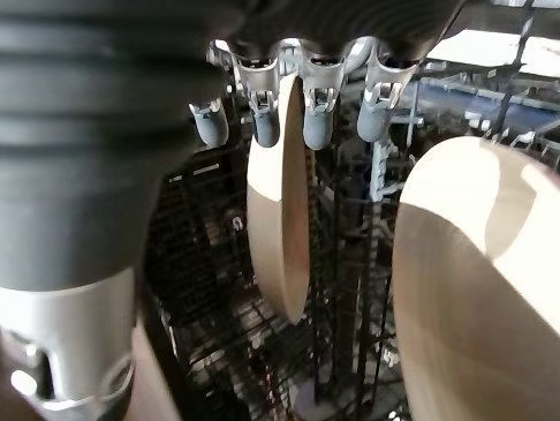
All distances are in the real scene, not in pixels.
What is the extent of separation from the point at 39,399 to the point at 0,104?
0.053 meters

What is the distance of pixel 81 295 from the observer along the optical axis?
60 millimetres

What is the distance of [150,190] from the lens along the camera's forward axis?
0.204 feet

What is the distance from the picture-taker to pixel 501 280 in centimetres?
14.6

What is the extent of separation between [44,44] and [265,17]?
1.61 inches

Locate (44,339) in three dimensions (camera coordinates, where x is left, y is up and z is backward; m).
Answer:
(0.040, -0.022, -0.060)

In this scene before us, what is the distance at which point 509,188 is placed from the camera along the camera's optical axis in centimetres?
14.3

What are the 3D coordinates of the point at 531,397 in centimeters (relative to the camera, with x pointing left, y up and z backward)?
(-8.7, -6.5, -12.7)

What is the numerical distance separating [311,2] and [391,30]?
0.026 meters

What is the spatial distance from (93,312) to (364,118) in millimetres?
125

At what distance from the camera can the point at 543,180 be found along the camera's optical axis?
129 mm

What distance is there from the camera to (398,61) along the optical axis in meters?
0.111

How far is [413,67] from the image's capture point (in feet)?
0.382

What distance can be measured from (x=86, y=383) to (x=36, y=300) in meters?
0.021

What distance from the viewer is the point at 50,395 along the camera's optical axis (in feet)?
0.215

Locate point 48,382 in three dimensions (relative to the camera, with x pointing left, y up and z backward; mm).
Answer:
(42, -32, -65)

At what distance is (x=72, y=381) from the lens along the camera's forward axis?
0.216 ft

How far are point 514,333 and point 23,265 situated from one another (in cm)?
15.5
